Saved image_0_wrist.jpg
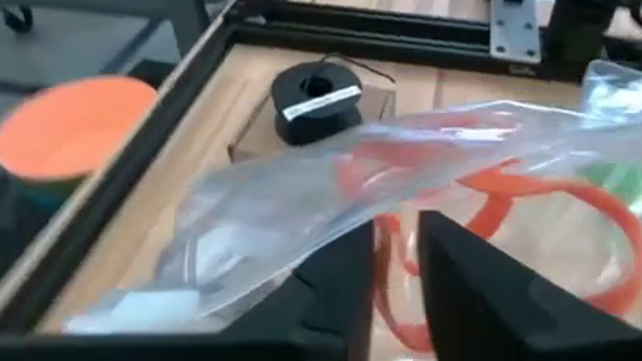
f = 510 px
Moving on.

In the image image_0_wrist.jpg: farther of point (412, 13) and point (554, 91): point (412, 13)
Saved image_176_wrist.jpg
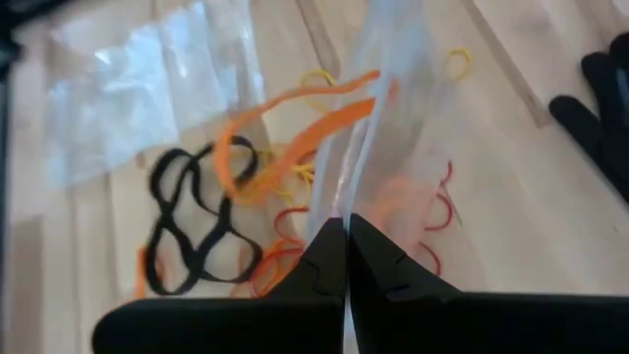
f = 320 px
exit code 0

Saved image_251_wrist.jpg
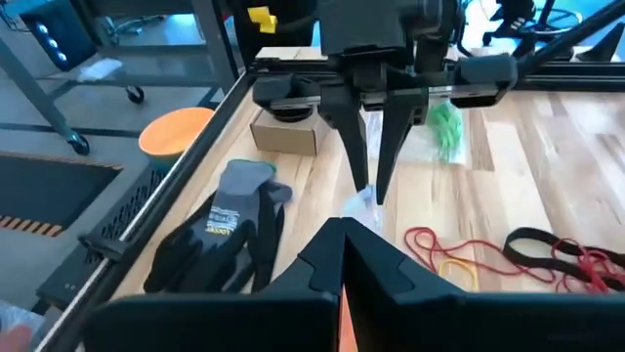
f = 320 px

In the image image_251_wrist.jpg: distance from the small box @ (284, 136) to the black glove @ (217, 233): 18 centimeters
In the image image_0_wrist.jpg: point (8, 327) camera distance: 33 centimeters
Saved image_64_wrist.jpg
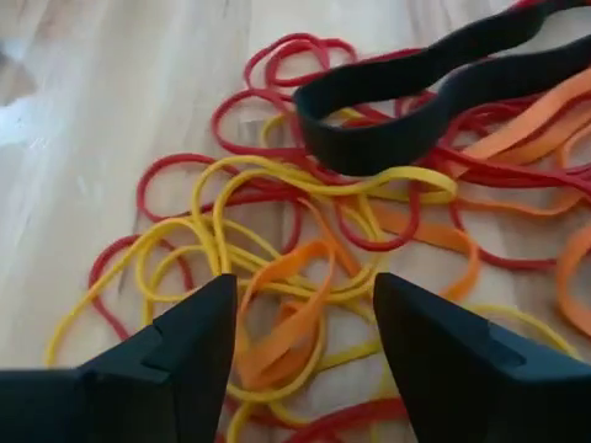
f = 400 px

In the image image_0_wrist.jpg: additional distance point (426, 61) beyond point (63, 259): 17 centimeters
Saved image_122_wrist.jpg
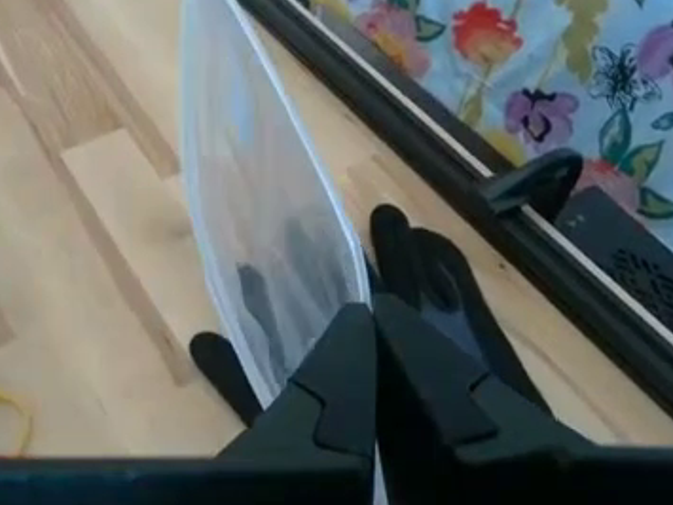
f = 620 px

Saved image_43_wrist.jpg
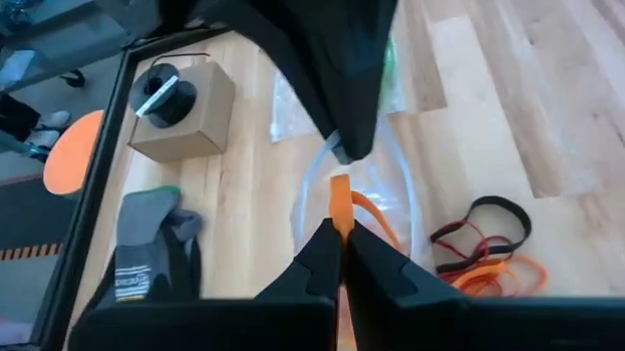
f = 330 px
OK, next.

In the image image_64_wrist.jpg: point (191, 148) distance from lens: 16 centimeters
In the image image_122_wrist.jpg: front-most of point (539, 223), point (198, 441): point (198, 441)
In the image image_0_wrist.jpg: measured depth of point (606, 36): 50 centimeters
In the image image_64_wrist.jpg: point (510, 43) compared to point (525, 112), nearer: point (525, 112)
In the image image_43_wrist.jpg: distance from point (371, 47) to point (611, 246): 25 centimeters
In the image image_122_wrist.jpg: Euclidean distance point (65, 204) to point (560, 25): 103 centimeters
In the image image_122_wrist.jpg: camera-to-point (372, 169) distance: 39 centimeters
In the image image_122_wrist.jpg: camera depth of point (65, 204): 34 centimeters
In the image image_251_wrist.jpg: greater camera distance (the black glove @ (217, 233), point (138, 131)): point (138, 131)
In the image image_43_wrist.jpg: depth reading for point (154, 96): 35 centimeters
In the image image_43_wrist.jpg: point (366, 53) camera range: 12 centimeters
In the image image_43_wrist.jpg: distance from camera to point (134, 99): 36 centimeters
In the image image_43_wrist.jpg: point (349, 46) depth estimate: 11 centimeters
